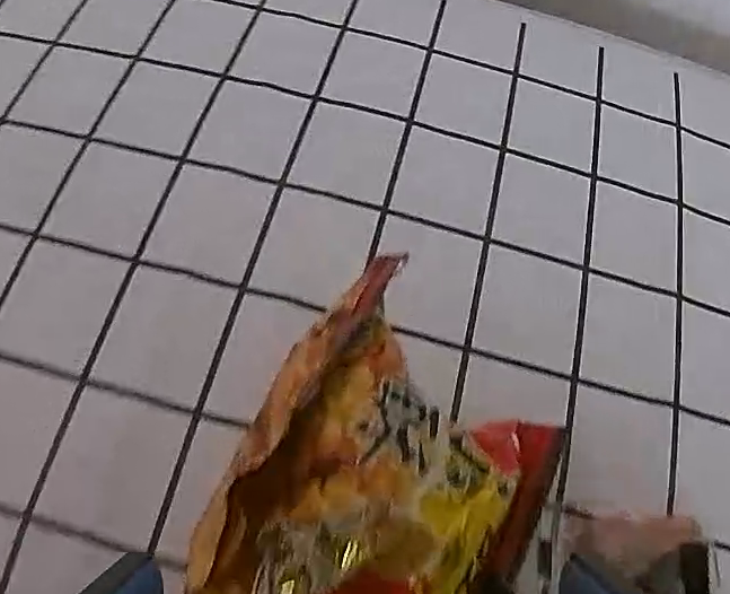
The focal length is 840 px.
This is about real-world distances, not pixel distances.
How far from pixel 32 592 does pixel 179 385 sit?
77 mm

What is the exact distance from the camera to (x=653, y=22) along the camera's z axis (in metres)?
1.016

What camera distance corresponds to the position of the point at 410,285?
0.938ft

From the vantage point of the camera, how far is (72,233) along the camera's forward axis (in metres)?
0.278

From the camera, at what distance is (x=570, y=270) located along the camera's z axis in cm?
30.0

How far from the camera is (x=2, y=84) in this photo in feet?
1.023

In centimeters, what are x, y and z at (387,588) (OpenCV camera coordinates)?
(0.5, 6.5, 18.1)

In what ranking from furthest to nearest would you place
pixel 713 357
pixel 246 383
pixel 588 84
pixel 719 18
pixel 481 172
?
pixel 719 18
pixel 588 84
pixel 481 172
pixel 713 357
pixel 246 383

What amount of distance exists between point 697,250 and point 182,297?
0.643ft

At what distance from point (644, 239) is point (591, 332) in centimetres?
5.3

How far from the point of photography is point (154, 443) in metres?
0.243

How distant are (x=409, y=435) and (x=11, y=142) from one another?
203mm

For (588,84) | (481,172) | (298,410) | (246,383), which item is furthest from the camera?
(588,84)

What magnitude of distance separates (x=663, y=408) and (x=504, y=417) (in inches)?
2.31

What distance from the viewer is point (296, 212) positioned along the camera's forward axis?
295mm

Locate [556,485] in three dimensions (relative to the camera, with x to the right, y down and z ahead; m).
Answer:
(0.060, 0.058, 0.254)

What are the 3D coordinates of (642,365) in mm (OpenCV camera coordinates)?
(96, 23, 283)

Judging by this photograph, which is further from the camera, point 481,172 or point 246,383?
point 481,172

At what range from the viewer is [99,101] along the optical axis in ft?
1.025

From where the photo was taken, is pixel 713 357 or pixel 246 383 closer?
pixel 246 383

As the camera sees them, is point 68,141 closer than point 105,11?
Yes

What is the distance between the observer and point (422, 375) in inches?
10.56
